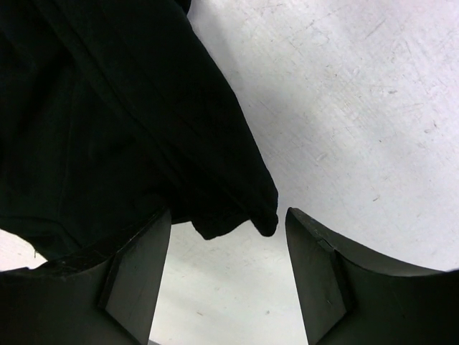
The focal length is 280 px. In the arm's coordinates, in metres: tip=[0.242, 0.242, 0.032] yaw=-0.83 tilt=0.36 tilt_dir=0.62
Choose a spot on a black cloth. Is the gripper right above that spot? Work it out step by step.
Black cloth: at (122, 115)
Where the gripper would land: (222, 200)
Offset right in the image ≈ -0.046 m
Offset up in the image ≈ 0.047 m
Image right, in the arm's axes = (cos(yaw), sin(yaw)) = (cos(-0.83), sin(-0.83)) = (0.675, -0.738)
Image up, in the arm's axes = (-sin(yaw), cos(yaw)) = (0.738, 0.675)
Move = offset right × image right + offset up × image up = -0.046 × (0.675, -0.738) + 0.047 × (0.738, 0.675) = (0.004, 0.066) m
Goal = tip + move = (0.242, 0.242) + (0.004, 0.066) = (0.246, 0.308) m
Distance to move = √(0.004² + 0.066²) = 0.066 m
Lined up (within 0.02 m)? 0.066 ≥ 0.02, so no
